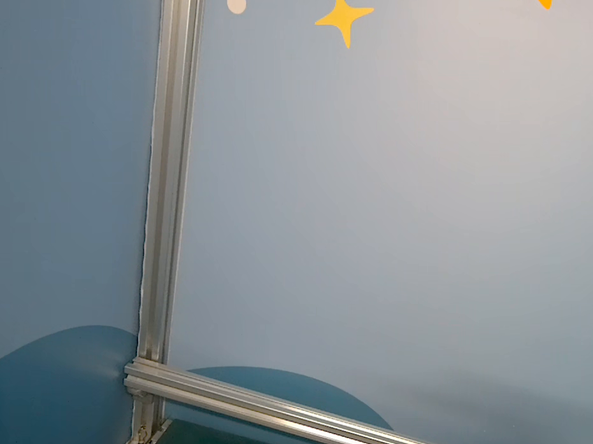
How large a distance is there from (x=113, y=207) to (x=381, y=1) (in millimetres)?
359

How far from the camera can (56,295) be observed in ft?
1.50

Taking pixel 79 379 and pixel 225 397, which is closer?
pixel 79 379

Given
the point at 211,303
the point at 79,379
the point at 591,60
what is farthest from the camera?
the point at 211,303

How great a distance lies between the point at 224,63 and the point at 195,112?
0.06m

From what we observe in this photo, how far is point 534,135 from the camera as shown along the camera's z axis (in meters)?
0.49

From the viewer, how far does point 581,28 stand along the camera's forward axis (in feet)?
1.52

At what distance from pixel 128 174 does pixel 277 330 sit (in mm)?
255

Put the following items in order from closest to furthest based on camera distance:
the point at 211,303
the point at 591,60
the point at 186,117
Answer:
the point at 591,60
the point at 186,117
the point at 211,303

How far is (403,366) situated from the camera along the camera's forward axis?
562mm

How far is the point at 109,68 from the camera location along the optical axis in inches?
18.92

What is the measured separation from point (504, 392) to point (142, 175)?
21.27 inches

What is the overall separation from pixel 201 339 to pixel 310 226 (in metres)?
0.23

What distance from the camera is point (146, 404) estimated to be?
1.990ft

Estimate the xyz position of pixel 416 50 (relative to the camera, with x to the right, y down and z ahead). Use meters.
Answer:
(0.135, -0.168, 0.502)

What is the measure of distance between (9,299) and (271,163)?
0.980ft

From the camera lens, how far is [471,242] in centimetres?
51.8

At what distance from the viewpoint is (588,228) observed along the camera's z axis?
1.593 feet

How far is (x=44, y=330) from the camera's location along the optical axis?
44.5cm

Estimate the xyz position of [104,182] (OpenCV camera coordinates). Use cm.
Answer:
(-20.0, -3.2, 50.4)

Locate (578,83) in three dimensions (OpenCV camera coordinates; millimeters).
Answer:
(307, -136, 470)

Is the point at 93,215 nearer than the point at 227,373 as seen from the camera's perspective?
Yes
